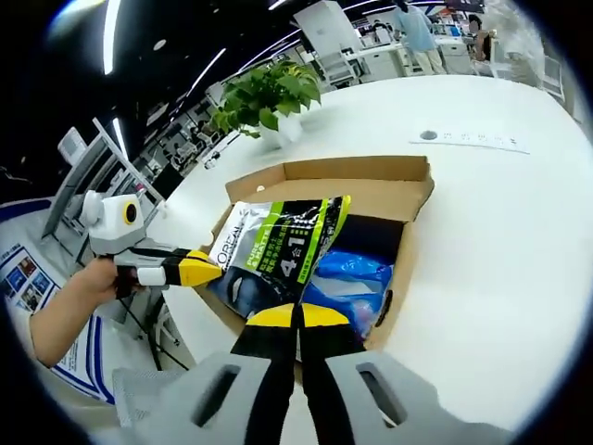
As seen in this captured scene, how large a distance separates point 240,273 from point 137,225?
0.499ft

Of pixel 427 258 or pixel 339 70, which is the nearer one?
pixel 427 258

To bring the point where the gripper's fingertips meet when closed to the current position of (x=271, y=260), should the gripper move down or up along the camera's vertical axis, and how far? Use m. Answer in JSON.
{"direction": "up", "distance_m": 0.020}

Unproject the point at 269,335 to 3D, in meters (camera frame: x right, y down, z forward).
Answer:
(-0.012, 0.050, 0.073)

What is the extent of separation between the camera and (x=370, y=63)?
6.651ft

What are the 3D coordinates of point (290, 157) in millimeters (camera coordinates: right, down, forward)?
(-21, -183, 556)

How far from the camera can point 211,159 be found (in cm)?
102.2

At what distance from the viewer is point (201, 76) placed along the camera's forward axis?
427.1 cm

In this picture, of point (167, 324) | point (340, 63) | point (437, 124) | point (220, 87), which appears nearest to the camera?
point (437, 124)

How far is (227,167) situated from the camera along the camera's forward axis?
85.2 cm

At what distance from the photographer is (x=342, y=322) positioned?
0.270 feet

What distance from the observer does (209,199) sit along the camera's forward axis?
0.695 m

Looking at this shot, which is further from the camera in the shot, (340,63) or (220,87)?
(220,87)

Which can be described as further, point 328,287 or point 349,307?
point 328,287

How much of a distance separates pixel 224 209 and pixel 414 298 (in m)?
0.531

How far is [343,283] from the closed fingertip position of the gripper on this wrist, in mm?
72

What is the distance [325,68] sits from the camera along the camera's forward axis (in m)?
2.391

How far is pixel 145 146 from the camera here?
4.656 metres

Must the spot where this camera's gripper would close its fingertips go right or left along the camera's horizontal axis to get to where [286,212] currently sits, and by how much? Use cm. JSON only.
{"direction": "left", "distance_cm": 2.2}

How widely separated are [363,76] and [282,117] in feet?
10.411

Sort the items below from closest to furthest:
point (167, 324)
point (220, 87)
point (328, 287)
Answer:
point (328, 287), point (167, 324), point (220, 87)

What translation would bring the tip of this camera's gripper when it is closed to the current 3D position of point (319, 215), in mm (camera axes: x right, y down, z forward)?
(6, -58, 30)

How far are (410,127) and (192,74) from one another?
625.8 centimetres

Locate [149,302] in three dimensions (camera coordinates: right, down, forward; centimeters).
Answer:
(-138.0, 77.8, 130.9)

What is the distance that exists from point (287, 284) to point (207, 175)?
3.291 ft

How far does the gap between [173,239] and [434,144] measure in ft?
2.895

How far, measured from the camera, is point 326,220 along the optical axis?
0.494 ft
